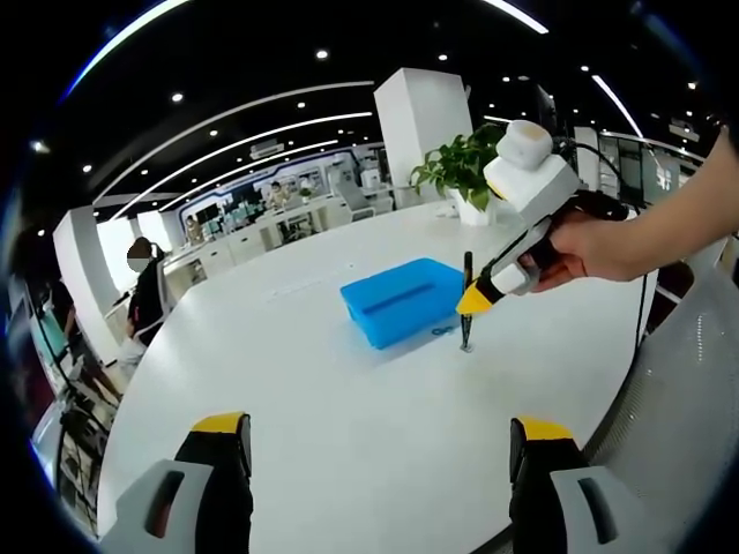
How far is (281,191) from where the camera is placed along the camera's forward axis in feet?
14.607

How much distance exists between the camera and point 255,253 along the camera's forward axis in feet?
7.546

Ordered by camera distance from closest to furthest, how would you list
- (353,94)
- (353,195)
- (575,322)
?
(575,322) < (353,195) < (353,94)

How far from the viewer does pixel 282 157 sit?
14.633 feet

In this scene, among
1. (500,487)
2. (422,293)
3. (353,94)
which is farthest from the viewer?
(353,94)

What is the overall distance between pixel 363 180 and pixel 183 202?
4608mm

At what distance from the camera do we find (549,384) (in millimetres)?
207

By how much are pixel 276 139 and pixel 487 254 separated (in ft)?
17.410

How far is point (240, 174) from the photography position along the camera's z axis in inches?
171.32

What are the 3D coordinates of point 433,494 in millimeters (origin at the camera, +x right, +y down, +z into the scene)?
(42, 159, 147)

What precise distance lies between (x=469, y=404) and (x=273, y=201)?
5240 mm

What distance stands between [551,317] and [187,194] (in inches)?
254.02

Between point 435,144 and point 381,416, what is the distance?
125.21 inches

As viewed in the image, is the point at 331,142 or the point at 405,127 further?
the point at 331,142

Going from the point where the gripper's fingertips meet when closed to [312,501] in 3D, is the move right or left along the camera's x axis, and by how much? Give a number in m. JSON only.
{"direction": "left", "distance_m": 0.065}

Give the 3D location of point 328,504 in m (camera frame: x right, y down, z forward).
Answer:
(-0.046, 0.178, 0.150)

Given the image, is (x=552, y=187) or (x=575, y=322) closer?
(x=552, y=187)

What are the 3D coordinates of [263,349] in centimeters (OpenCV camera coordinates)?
(-19.9, 8.6, 37.1)

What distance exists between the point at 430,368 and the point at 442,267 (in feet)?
0.600

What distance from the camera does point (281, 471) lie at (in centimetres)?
18.2

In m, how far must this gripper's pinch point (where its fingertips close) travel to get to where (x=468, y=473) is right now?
0.120

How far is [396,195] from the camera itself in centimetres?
315.9

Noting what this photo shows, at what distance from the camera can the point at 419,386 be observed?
25.5 centimetres

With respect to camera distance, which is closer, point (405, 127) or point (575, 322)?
point (575, 322)

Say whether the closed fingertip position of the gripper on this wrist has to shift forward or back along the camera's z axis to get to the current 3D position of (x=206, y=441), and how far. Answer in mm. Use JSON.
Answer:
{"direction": "back", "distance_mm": 54}

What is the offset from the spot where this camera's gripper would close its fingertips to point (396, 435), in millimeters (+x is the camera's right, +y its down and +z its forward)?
(11, 73, 91)

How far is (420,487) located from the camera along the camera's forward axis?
155 mm
